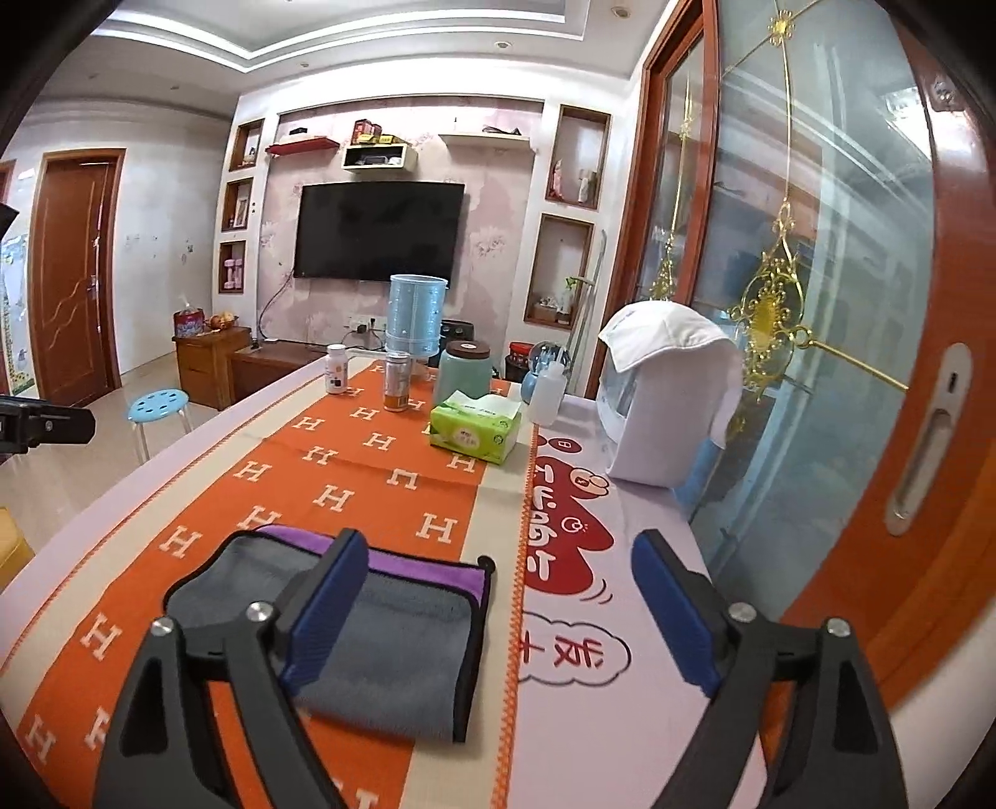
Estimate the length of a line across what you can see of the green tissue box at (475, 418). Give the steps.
True span ≈ 10.4 cm
Edges: (465, 454), (482, 397)
Apparent span = √((482 - 465)² + (454 - 397)²) = 59 px
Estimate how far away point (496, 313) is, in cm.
218.1
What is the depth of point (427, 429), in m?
0.70
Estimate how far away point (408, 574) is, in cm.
37.7
